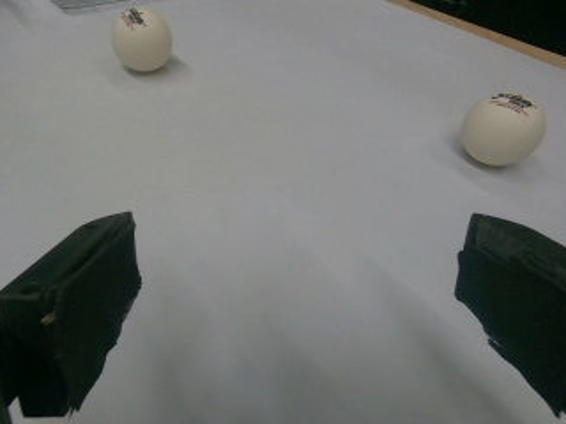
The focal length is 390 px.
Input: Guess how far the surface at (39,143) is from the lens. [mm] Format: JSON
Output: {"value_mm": 199}
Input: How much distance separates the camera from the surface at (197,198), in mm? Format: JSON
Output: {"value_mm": 184}
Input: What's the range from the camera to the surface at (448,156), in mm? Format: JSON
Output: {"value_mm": 232}
